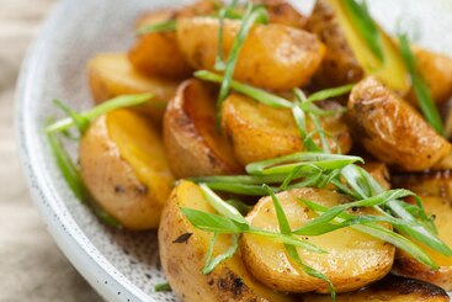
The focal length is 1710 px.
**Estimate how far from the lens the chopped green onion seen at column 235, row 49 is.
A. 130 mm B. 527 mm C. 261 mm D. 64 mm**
B

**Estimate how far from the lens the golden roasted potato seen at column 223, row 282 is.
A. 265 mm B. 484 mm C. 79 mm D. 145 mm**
B

